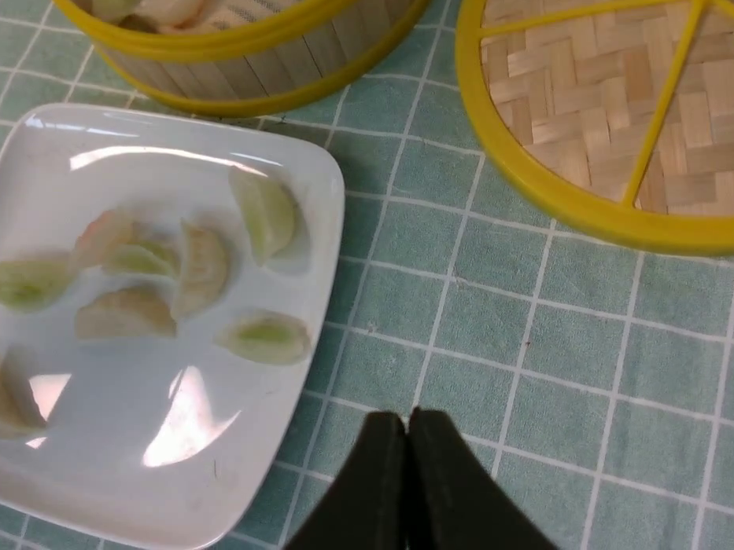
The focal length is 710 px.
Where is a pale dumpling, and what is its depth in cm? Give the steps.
Pixel: (127, 313)
Edge pixels: (76, 314), (169, 311)
Size in the image = sqrt((169 - 76)**2 + (314 - 311)**2) = 93 px
Real size ~ 5.3 cm
Distance = focal length * real size / size in the image = 710 * 5.3 / 93 = 40.5 cm
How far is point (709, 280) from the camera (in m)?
0.357
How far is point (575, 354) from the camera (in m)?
0.359
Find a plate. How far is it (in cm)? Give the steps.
Pixel: (141, 470)
Edge pixels: (49, 520), (198, 121)
Size in the image = sqrt((198 - 49)**2 + (520 - 121)**2) = 426 px
Real size ~ 24.0 cm
Distance = focal length * real size / size in the image = 710 * 24.0 / 426 = 40.0 cm
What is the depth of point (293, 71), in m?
0.415
